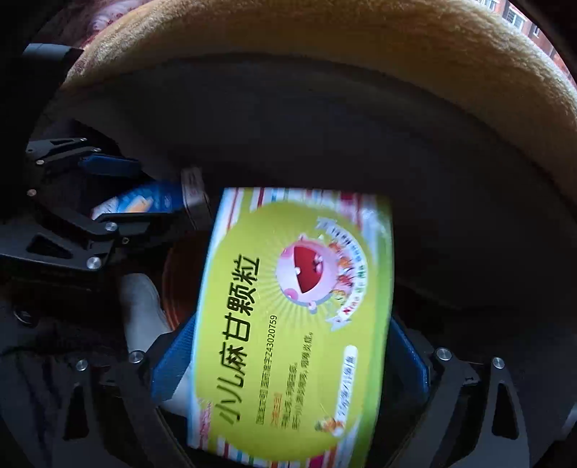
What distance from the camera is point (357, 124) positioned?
0.358 feet

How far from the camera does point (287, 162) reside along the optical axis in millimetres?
204

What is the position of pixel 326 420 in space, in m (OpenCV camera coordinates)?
(0.014, 0.067, 0.067)

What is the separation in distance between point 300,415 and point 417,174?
0.15m

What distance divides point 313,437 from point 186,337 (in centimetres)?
7.0

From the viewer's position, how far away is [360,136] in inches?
4.71

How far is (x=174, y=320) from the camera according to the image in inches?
9.15

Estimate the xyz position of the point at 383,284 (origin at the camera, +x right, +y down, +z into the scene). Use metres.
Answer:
(0.038, 0.014, 0.084)

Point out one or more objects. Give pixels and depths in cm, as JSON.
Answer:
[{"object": "green box", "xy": [292, 324], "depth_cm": 7.9}]

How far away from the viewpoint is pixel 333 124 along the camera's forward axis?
0.12 m

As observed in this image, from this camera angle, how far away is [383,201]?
0.09m

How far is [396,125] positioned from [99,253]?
0.518ft

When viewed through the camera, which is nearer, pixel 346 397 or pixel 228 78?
pixel 346 397

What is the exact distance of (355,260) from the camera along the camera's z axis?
0.283 feet

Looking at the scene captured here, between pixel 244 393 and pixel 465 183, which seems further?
pixel 465 183

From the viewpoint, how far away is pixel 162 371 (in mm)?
64

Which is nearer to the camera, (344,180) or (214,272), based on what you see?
(214,272)

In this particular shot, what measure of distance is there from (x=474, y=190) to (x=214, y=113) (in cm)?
20.4
